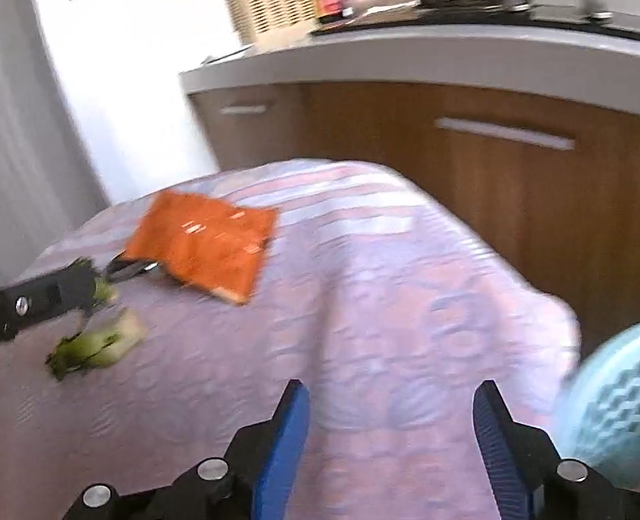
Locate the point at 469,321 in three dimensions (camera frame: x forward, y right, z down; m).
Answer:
(0.213, 0.082, 0.034)

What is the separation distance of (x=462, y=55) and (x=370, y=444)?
0.336 meters

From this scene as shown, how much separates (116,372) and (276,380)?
12.8 centimetres

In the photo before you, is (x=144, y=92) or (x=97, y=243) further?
(x=144, y=92)

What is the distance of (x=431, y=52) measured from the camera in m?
0.353

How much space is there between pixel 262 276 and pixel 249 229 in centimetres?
3.8

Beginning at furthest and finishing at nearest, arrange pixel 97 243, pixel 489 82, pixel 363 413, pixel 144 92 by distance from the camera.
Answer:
1. pixel 144 92
2. pixel 97 243
3. pixel 489 82
4. pixel 363 413

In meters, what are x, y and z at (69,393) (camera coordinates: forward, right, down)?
(0.250, -0.191, 0.091)

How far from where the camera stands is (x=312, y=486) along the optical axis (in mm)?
160

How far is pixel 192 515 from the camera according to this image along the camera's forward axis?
0.207 ft

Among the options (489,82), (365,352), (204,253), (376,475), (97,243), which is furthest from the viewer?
(97,243)

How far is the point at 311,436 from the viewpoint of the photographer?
180 millimetres

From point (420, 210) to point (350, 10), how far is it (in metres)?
0.784

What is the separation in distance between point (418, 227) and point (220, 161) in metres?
0.711

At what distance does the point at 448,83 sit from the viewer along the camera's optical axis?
0.362 m

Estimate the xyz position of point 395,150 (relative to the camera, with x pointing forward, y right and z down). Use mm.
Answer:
(488, 90, -137)

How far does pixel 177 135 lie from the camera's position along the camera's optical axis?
0.830 metres

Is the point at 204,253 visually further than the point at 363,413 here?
Yes

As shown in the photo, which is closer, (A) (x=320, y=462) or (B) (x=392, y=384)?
(A) (x=320, y=462)

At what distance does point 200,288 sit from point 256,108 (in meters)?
0.448

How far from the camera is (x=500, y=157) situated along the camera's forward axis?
37.6cm

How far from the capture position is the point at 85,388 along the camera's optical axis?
9.80 inches

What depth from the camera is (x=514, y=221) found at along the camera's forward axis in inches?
16.10
